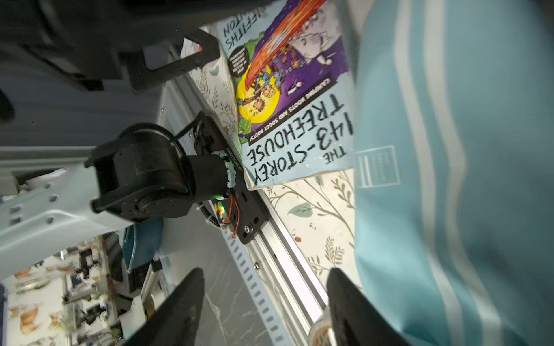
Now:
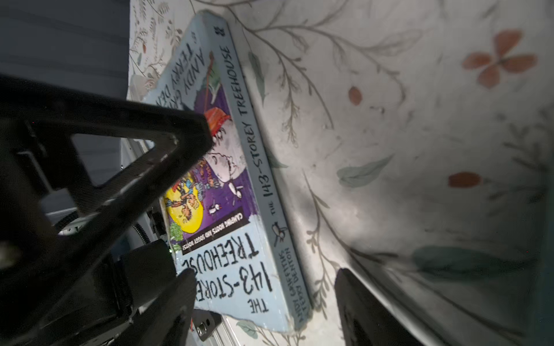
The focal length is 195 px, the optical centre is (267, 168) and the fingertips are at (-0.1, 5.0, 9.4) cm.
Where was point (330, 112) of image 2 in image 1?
out of view
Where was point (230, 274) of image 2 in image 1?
[305, 141]
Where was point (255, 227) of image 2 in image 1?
[343, 84]
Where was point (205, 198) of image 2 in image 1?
[284, 82]
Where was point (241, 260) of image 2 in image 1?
[320, 122]
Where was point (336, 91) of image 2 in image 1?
out of view
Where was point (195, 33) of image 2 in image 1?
out of view
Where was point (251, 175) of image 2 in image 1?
[346, 39]
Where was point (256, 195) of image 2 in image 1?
[347, 56]
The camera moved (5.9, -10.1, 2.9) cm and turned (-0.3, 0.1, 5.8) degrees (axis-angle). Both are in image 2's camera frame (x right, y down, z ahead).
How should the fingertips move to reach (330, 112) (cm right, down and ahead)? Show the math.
In image 1: out of view, so can't triangulate
Estimated depth ~ 9.7 cm
Right of the camera ~ 3.1 cm
Down from the camera ~ -2.6 cm
From the fingertips = (right, down, depth) - fingertips = (3.1, -2.6, 9.7) - (-0.1, 5.0, 9.4) = (3.2, -7.6, 0.3) cm
Between the fingers? no
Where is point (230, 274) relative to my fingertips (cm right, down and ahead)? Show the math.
In image 1: (305, 141)
Lens distortion: small
Corrected for the turn = (305, 141) rotated by (0.3, -0.1, -5.8) degrees = (302, 136)
Disparity in y = 136 - 274 = -138 px
Pixels from centre = 136 - 168 = -32 px
Depth = (focal length * move down - pixels from centre * move ahead) / disparity = (195 * (-10.1) - (-32) * 2.9) / (-138) = (-1969.5 - (-92.8)) / (-138) = -1876.7 / (-138) = 13.6 cm
Right of the camera ~ -2.6 cm
Down from the camera ~ 6.9 cm
From the fingertips = (right, down, depth) - fingertips = (-2.6, 6.9, 13.6) - (-0.1, 5.0, 9.4) = (-2.5, 1.9, 4.2) cm
Between the fingers? no
